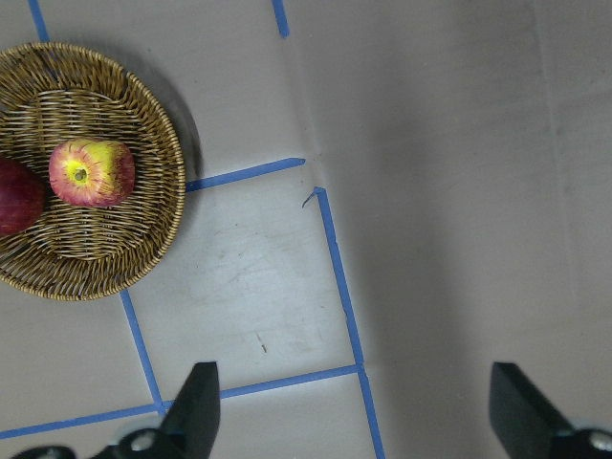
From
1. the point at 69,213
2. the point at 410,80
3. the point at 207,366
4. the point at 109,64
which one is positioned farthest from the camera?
the point at 69,213

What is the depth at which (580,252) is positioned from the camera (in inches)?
18.20

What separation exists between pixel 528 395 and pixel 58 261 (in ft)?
1.588

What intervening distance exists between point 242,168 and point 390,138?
0.512ft

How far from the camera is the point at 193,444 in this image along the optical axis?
11.8 cm

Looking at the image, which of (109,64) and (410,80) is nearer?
(109,64)

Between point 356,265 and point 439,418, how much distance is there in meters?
0.202

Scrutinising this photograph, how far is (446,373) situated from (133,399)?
358mm

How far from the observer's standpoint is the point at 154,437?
10.5 centimetres

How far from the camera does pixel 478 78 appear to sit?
1.437 feet

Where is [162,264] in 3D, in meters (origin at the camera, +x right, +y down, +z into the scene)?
(-0.160, 0.036, 0.485)

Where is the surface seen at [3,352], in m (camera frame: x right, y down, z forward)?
(-0.353, 0.140, 0.510)

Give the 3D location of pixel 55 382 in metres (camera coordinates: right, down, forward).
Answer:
(-0.294, 0.177, 0.514)

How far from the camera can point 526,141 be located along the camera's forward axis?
1.464ft

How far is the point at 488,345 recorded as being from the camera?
0.484 metres

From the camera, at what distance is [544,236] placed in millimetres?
461

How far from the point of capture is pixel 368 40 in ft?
1.433

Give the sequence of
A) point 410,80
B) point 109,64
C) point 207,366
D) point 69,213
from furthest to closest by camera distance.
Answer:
point 69,213 > point 410,80 > point 109,64 > point 207,366

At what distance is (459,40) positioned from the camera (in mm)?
433

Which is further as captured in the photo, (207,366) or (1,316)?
(1,316)

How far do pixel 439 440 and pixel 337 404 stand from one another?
124 millimetres

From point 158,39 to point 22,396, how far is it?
435 mm
